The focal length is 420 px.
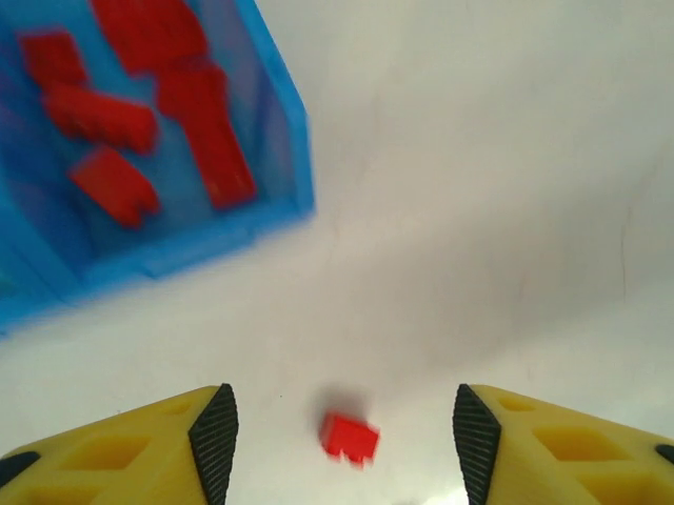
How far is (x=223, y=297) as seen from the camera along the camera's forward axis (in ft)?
0.959

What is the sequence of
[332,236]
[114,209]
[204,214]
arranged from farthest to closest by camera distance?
1. [332,236]
2. [204,214]
3. [114,209]

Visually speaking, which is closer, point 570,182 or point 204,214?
point 204,214

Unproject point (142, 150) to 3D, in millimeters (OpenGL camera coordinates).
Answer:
(-138, 72, -292)

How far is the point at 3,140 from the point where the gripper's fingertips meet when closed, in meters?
0.208

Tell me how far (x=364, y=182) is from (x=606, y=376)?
26.0 centimetres

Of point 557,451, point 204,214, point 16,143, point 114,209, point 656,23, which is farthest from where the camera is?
point 656,23

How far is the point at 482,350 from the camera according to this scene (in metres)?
0.326

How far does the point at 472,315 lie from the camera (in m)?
0.331

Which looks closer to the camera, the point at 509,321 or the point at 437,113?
the point at 509,321

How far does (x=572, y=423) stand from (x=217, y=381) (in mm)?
248

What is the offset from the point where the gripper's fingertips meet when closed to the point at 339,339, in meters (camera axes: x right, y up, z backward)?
(0.000, -0.029, -0.210)

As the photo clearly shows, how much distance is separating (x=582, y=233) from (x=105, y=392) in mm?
403

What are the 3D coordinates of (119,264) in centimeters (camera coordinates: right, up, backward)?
(-12.1, -0.7, -22.9)

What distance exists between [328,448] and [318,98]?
268 millimetres

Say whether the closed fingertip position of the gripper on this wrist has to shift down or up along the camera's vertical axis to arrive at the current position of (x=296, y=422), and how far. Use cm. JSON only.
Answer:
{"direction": "down", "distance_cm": 8.2}

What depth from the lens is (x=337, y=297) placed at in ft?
1.018

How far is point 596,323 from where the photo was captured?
1.164 feet

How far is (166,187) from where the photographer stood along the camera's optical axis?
0.298 meters

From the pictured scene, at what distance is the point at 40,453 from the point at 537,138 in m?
0.425

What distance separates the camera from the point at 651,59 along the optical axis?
45.0cm

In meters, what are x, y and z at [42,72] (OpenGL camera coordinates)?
(-0.199, 0.121, -0.276)

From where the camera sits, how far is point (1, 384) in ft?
0.824

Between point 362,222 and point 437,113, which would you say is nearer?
point 362,222

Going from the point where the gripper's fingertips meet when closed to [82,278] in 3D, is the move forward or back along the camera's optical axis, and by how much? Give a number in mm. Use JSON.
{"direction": "forward", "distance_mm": 128}

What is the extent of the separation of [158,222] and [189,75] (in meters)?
0.110

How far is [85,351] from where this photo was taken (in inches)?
10.44
